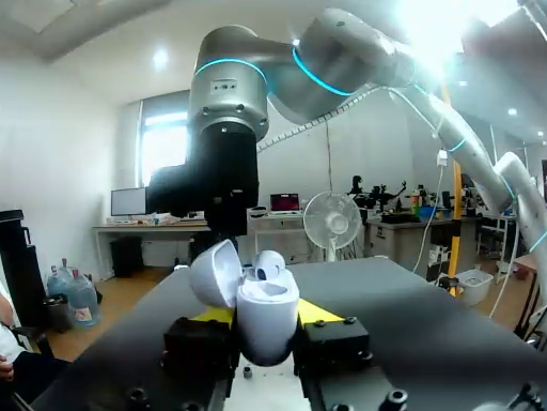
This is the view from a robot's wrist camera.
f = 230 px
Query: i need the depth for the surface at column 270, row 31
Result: Approximately 6.0 ft.
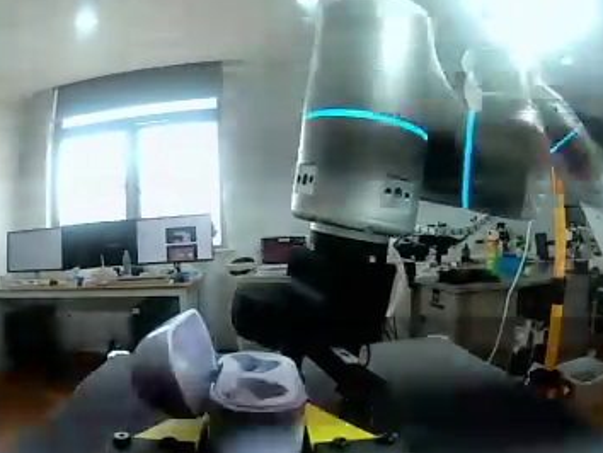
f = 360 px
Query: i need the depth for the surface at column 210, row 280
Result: Approximately 8.5 ft.
